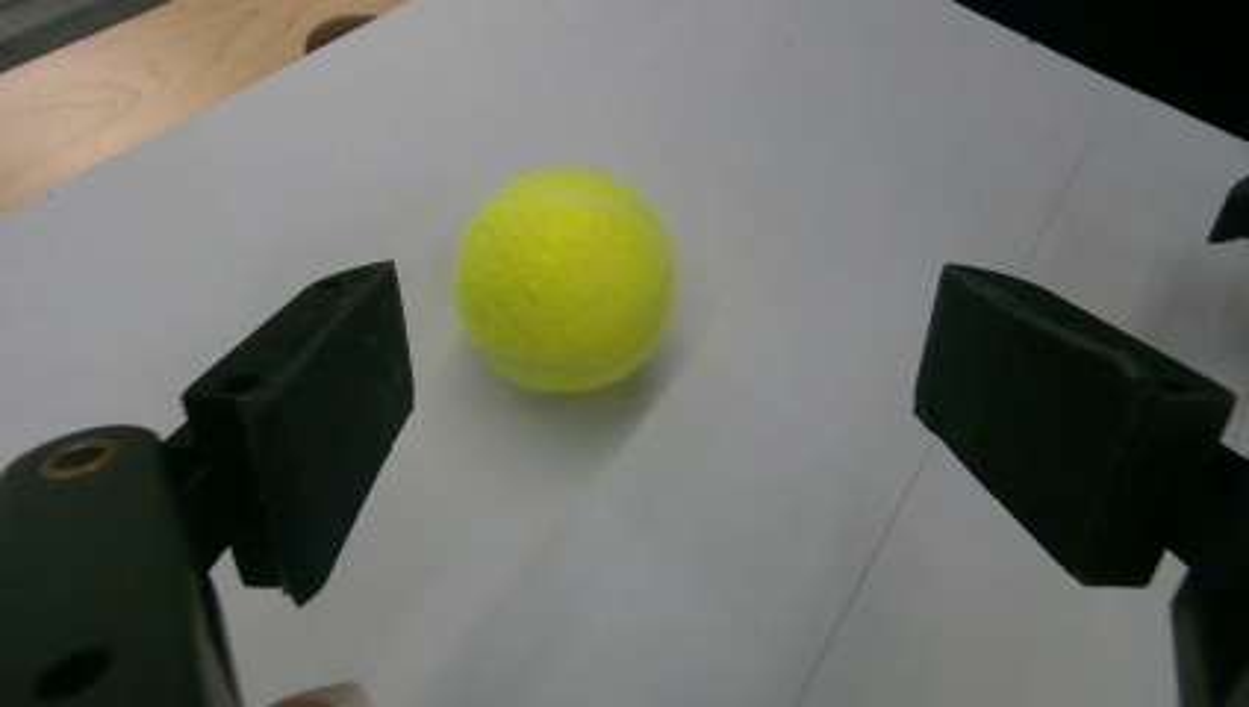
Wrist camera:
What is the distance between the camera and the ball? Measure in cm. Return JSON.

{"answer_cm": 16.5}

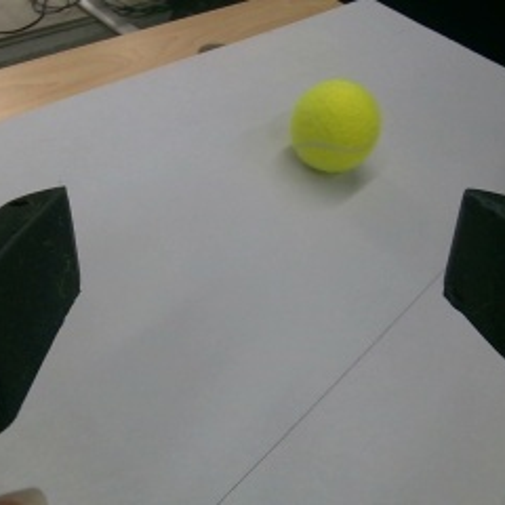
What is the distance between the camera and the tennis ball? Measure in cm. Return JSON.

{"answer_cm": 31.1}

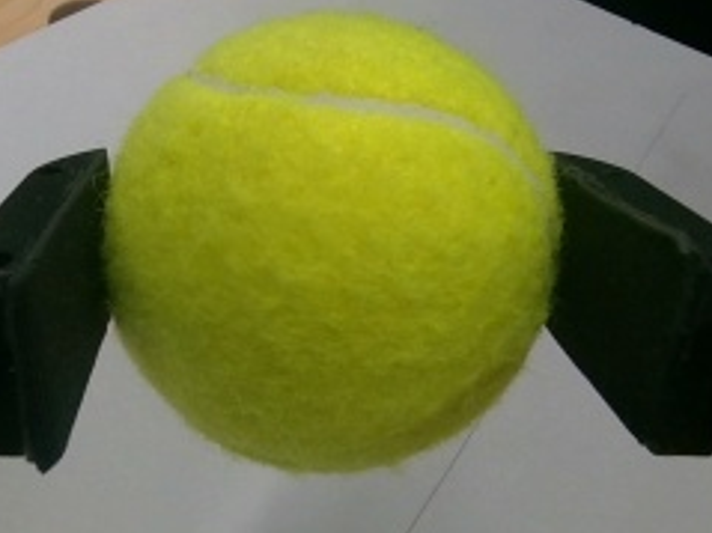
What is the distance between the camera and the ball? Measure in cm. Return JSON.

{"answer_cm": 8.1}

